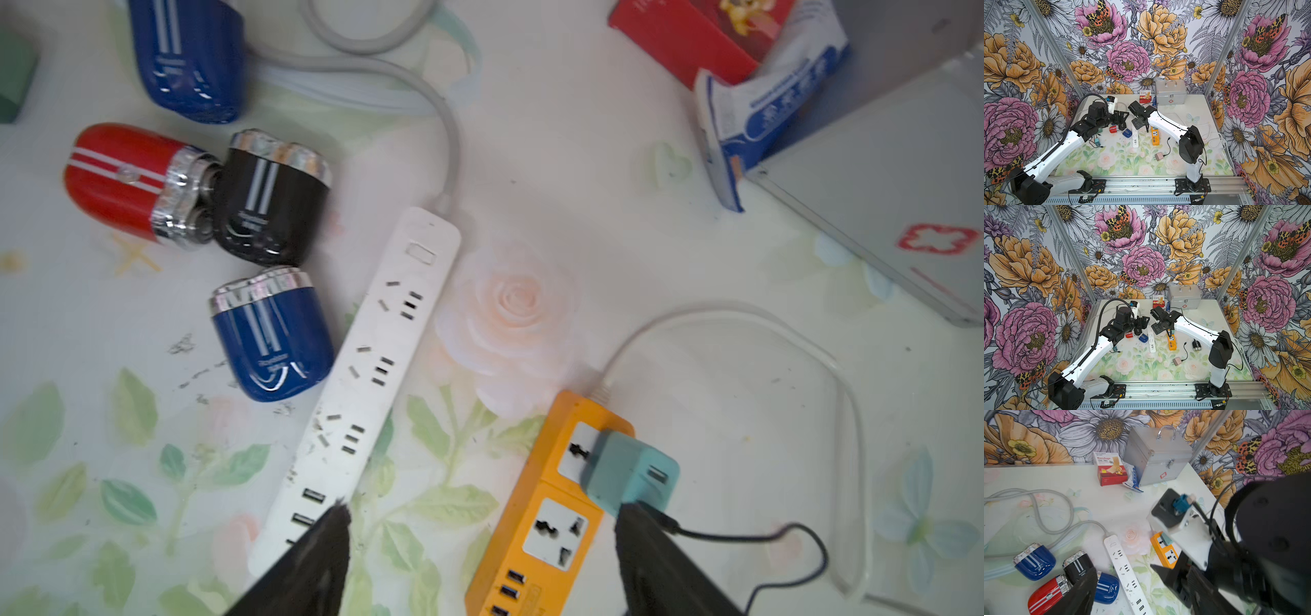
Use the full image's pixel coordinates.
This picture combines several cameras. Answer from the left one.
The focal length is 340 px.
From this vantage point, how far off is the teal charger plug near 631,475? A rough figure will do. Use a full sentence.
The range from the camera to the teal charger plug near 631,475 is 7 inches.
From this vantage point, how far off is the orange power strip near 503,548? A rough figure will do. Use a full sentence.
The range from the camera to the orange power strip near 503,548 is 9 inches.
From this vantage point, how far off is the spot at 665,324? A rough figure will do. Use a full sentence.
The range from the camera to the spot at 665,324 is 10 inches.
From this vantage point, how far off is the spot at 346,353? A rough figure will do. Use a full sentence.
The range from the camera to the spot at 346,353 is 8 inches.
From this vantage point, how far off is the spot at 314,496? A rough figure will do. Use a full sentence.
The range from the camera to the spot at 314,496 is 8 inches.
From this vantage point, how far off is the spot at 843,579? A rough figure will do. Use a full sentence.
The range from the camera to the spot at 843,579 is 11 inches.
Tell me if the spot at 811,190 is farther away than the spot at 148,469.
yes
